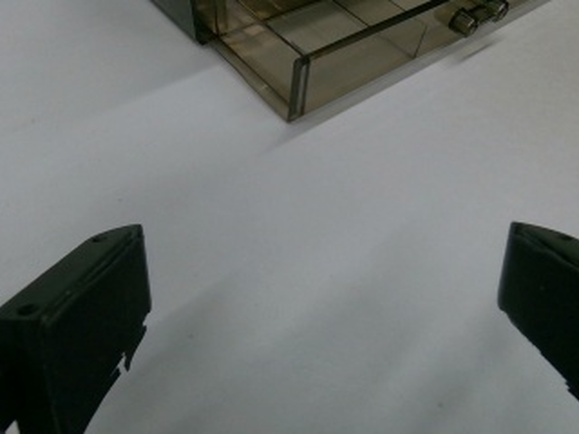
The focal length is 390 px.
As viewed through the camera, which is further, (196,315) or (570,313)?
(196,315)

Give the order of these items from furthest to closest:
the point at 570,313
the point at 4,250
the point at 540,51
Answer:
the point at 540,51 → the point at 4,250 → the point at 570,313

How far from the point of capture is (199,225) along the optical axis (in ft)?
0.452

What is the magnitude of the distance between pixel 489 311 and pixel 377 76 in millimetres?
117

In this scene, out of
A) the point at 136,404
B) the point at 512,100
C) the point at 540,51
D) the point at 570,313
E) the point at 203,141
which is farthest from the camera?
the point at 540,51

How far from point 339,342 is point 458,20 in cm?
16.4

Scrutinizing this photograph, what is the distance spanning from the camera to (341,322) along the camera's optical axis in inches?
4.77

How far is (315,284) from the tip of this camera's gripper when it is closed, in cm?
2.0

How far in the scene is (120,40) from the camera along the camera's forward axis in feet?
0.640

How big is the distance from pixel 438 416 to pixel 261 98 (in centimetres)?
13.9

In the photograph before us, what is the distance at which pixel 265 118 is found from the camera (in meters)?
0.169

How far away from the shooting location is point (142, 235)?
0.085 m

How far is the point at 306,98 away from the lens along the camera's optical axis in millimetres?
163

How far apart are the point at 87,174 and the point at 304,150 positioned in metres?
0.084

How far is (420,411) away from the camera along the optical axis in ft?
0.356

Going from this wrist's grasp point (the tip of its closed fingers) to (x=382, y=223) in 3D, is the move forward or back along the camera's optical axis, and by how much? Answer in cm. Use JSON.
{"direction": "forward", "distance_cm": 2.9}

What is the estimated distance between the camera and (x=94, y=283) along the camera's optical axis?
0.067 metres

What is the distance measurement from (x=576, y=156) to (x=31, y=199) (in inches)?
8.55

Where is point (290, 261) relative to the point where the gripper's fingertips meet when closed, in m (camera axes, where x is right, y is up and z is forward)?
(-0.007, -0.007, 0.018)

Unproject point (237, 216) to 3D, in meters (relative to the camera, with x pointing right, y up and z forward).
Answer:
(-0.018, 0.000, 0.141)

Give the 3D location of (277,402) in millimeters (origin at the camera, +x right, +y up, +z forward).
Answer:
(-3, -51, 108)

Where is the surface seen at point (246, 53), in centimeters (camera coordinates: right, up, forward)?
(-2.0, 7.5, 18.0)

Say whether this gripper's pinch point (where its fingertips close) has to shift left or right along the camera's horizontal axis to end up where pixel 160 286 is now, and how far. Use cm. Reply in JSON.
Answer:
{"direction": "left", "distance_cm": 4.9}

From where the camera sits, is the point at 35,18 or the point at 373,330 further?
the point at 35,18

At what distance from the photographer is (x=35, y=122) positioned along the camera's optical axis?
16.1 centimetres

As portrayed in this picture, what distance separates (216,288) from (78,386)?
0.208 ft

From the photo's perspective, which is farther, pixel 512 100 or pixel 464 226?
pixel 512 100
